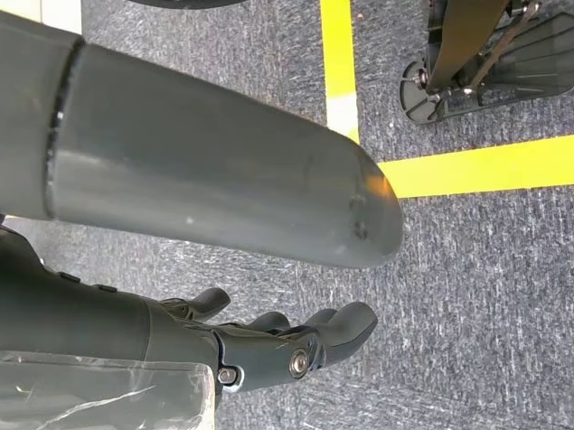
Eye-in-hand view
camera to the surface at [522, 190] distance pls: About 511mm from the camera.
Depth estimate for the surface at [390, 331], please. That's 633mm.
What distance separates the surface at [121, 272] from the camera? Roughly 1171mm.
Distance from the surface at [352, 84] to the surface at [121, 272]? Close to 896mm.
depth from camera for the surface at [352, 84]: The surface at [352, 84] sits about 658mm away.
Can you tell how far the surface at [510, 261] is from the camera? Estimated at 523mm.
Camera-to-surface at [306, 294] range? Approximately 733mm.
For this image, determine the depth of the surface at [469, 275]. 555mm from the camera.
